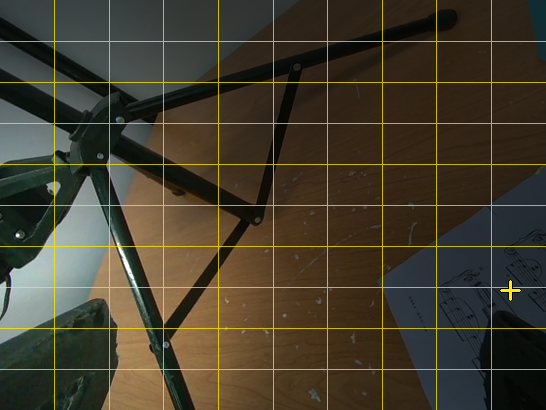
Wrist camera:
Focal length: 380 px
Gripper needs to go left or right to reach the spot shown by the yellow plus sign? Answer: right
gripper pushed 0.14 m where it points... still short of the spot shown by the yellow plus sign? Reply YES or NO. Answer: NO
